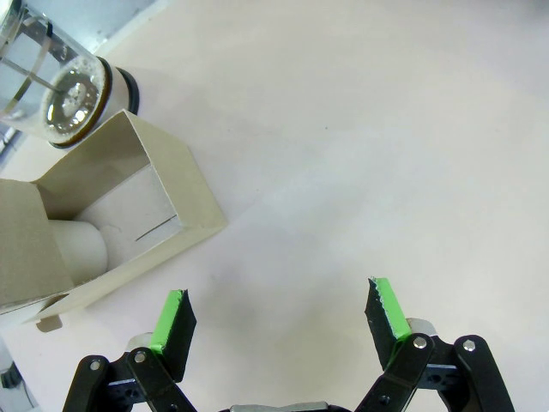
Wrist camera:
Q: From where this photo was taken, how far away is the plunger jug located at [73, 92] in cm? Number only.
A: 19.7
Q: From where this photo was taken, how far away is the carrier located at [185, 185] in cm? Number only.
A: 20.7
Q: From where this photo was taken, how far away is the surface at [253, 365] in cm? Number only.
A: 23.9
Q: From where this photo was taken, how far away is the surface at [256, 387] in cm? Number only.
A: 23.6
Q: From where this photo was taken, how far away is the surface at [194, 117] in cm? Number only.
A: 26.6
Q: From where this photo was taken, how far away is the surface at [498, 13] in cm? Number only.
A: 23.1
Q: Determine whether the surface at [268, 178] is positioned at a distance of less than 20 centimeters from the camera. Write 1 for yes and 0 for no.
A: 0
